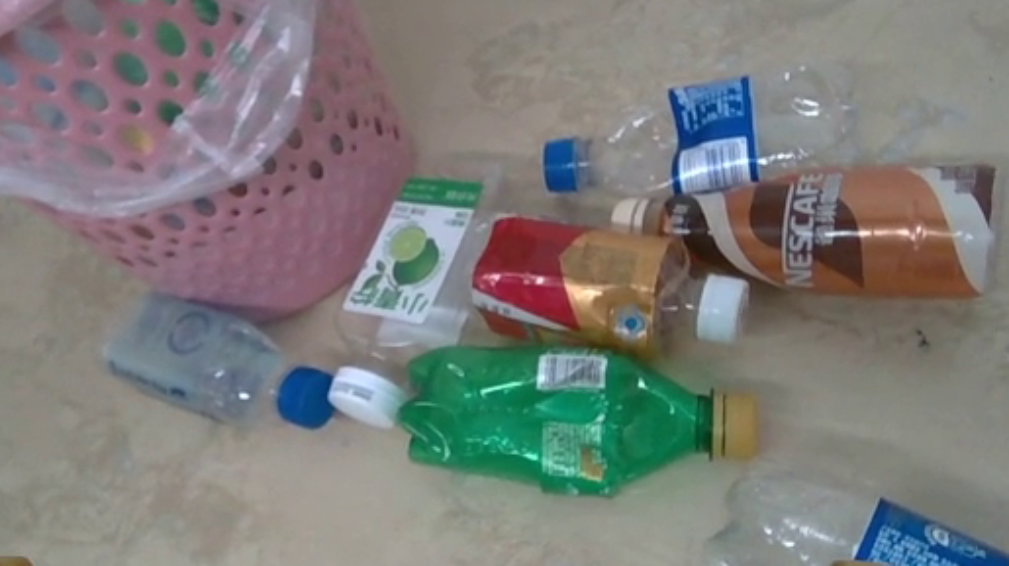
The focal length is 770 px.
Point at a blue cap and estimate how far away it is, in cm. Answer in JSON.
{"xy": [304, 406], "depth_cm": 40.6}
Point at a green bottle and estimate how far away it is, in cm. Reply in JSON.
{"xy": [578, 422], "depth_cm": 35.3}
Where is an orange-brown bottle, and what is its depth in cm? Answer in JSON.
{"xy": [876, 230], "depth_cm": 31.5}
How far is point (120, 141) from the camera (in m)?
0.336
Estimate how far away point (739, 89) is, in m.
0.387
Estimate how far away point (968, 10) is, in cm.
41.8
